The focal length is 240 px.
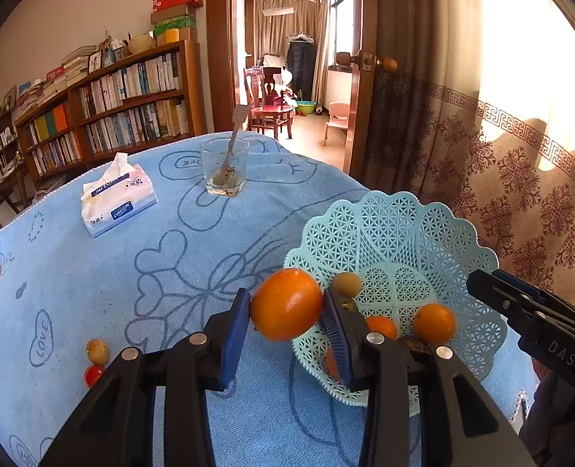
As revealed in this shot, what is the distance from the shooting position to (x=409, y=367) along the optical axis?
64mm

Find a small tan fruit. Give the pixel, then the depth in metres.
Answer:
[346, 283], 0.206 metres

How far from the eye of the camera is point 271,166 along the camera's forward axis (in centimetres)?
40.2

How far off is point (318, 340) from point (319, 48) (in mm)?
4701

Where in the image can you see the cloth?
[78,300]

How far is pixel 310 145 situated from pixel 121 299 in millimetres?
2699

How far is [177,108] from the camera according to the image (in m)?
0.98

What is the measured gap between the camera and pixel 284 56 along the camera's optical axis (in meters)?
3.71

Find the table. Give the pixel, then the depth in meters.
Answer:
[96,280], 0.217 meters

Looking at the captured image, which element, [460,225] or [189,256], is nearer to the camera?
[460,225]

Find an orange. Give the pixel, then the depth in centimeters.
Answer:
[287, 305], 11.2 centimeters

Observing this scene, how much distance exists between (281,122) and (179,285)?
2783 millimetres

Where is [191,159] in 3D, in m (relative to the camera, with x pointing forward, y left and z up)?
(0.423, 0.190, 0.147)

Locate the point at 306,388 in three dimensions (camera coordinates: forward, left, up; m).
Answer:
(0.159, -0.016, -0.124)

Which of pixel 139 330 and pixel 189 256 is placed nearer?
pixel 139 330

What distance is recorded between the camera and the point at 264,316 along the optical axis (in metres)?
0.11

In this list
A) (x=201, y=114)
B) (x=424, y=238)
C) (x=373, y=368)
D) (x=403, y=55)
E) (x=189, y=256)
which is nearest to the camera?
(x=373, y=368)

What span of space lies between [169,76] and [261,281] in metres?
1.20

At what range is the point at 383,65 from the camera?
20.48 inches

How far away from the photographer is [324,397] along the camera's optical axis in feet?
0.50

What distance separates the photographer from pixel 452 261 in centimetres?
20.7

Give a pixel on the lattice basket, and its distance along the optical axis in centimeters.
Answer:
[396, 226], 24.2 centimeters
